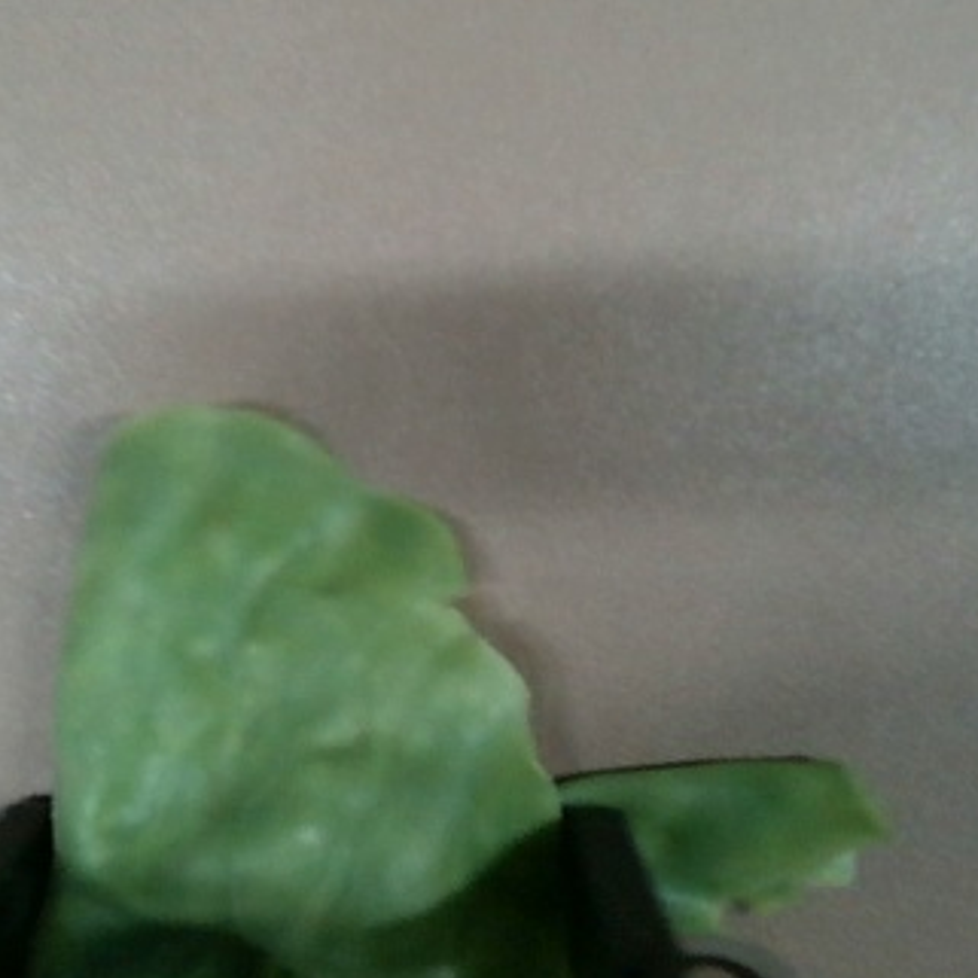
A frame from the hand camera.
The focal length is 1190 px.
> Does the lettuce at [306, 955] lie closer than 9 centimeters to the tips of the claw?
yes
